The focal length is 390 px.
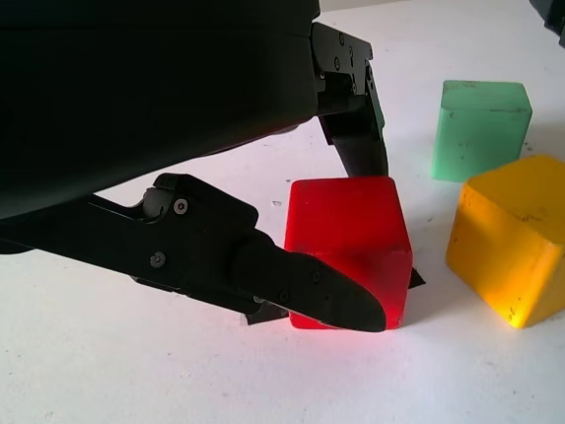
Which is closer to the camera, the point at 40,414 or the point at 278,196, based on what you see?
the point at 40,414

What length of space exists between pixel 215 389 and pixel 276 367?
0.083 ft

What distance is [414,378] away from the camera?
0.479ft

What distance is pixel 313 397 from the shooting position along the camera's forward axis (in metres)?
0.145

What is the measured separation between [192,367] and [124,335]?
36mm

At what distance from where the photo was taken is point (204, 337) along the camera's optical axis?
0.550 feet

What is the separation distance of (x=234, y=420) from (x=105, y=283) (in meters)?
0.094

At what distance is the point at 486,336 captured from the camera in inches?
6.08

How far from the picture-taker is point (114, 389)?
0.157 meters

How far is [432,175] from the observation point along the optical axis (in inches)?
8.93

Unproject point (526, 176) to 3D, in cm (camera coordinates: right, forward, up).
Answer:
(9.7, 15.1, 1.4)

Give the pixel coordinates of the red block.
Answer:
(349,241)

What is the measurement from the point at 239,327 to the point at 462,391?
9.0 cm

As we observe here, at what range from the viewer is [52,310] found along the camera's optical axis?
18.3cm

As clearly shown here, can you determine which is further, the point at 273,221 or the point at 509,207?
the point at 273,221

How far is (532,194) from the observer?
14.4cm

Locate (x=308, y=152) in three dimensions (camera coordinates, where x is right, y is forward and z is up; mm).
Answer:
(16, 245, 38)
